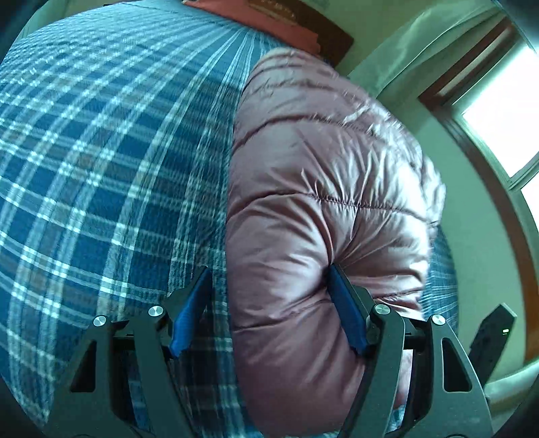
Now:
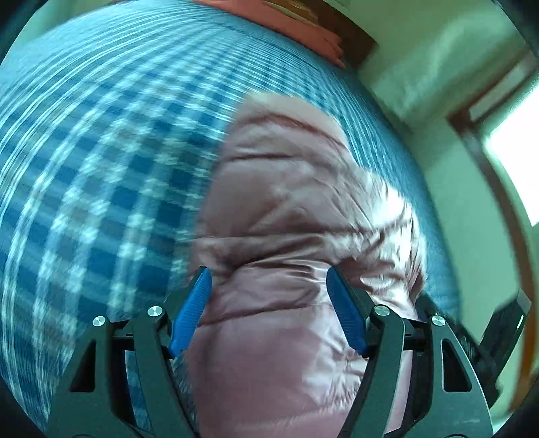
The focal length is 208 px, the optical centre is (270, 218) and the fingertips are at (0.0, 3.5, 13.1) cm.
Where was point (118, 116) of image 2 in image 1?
[123, 85]
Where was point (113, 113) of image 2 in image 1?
[119, 83]
